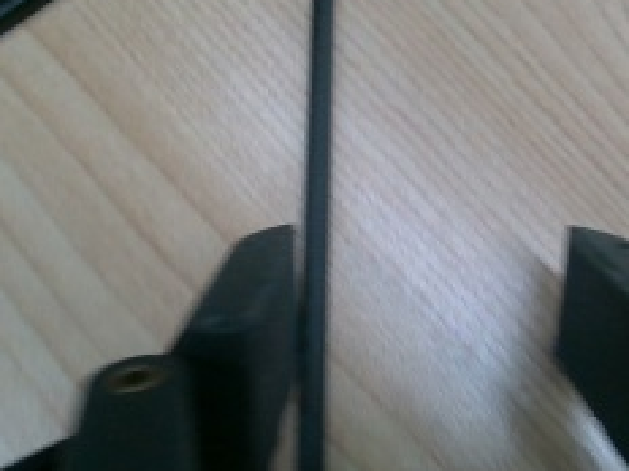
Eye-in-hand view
Measure how far pixel 524,439 and pixel 464,85 are from each other. In inches, please. -> 2.9
Could you tell me how far apart pixel 454,274 and pixel 272,396 really are? In inches, please. -> 1.9
Camera-to-pixel 272,396 range? In inches, please. -> 3.0
How far is pixel 131,301 from me, looking through this camera? In inches, please. -> 4.5
Estimate the distance that separates pixel 131,301 and pixel 234,93. In inches, please. -> 1.9
Please report the distance between the lens and pixel 234,93. In inches, please. -> 5.1
Pixel 464,85 or pixel 524,439: which one is farther away from the camera? -> pixel 464,85
